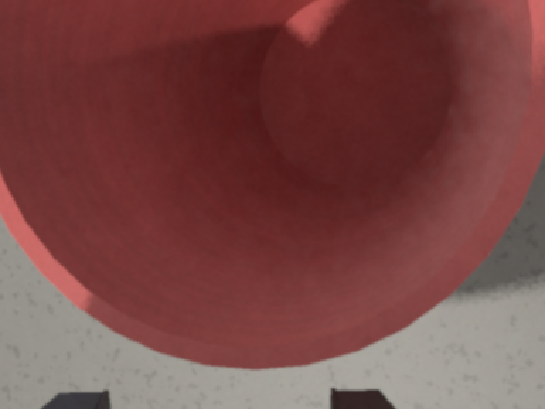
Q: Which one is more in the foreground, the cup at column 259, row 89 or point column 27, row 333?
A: The cup at column 259, row 89
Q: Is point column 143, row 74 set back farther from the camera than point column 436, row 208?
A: Yes
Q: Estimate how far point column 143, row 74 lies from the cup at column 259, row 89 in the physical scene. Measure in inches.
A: 2.2 inches
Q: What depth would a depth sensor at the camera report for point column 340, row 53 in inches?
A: 7.3 inches
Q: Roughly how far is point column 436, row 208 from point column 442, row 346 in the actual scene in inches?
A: 3.3 inches
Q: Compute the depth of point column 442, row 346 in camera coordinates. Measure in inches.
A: 7.5 inches
